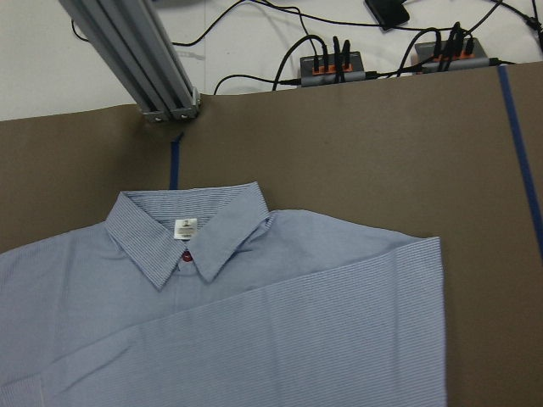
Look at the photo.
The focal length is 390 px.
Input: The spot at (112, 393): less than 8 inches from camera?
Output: no
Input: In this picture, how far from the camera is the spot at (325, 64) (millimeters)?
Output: Somewhere near 576 millimeters.
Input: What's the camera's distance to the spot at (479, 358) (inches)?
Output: Looks like 15.0 inches.
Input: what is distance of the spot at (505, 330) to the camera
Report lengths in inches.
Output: Its depth is about 15.2 inches.
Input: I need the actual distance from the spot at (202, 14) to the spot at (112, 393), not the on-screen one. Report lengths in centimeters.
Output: It comes to 59.1 centimeters.
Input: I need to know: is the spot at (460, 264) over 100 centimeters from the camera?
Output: no
